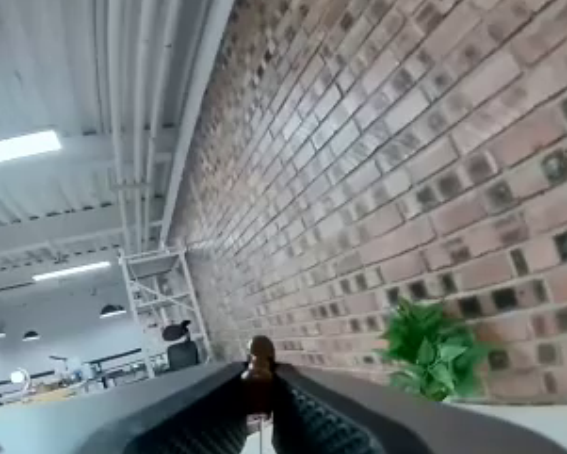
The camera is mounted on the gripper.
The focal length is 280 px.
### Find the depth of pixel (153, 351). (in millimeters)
2332

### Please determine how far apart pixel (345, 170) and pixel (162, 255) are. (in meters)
2.304

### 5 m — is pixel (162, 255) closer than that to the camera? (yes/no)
Yes.

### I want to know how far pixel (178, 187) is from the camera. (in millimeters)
2528

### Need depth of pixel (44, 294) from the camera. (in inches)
144.7

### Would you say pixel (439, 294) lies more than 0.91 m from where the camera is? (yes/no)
No.

